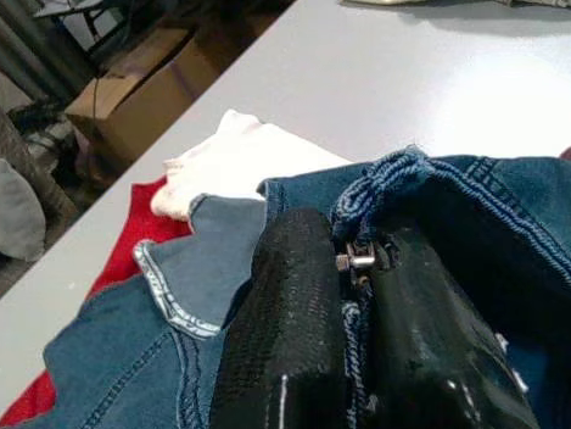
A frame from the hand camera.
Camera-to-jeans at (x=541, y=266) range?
About 8.3 centimeters from the camera.
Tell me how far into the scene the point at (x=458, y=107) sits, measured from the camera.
Its depth is about 42.6 centimeters.
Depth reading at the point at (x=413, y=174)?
8.4 centimeters, roughly.
